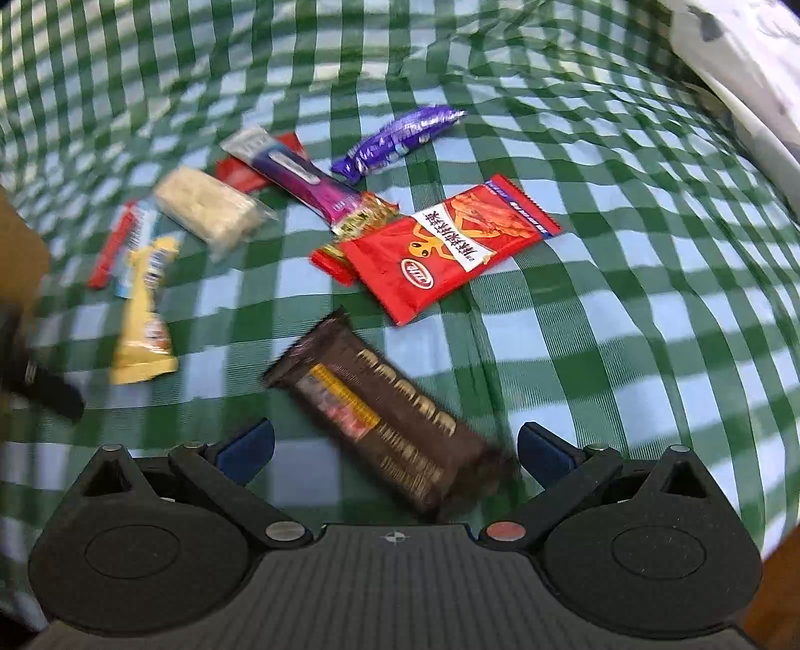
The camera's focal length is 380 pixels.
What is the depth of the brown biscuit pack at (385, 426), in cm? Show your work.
Physical size: about 4.2 cm
Opposite edges: (359, 457), (419, 387)
Size in pixels = sqrt((419 - 359)^2 + (457 - 387)^2) = 92 px
Depth = focal length * physical size / size in pixels = 380 * 4.2 / 92 = 17.3 cm
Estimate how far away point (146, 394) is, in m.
0.183
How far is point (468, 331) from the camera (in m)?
0.195
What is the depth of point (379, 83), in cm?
35.2
